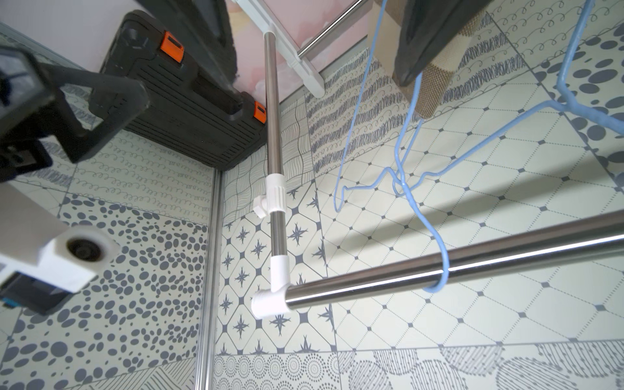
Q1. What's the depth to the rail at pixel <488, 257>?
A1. Around 0.145 m.

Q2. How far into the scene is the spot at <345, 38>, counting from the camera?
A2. It's 0.522 m away.

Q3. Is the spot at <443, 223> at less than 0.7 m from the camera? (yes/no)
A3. Yes.

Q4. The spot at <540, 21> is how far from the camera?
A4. It's 0.349 m away.

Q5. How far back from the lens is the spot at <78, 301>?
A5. Somewhere near 0.431 m.

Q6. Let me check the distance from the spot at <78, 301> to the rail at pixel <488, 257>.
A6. Roughly 0.669 m.

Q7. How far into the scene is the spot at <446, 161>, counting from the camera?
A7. 0.372 m from the camera.

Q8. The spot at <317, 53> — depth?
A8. It's about 0.537 m away.

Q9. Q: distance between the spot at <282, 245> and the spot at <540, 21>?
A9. Just about 0.519 m.

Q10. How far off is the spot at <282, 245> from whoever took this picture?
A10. About 0.264 m.

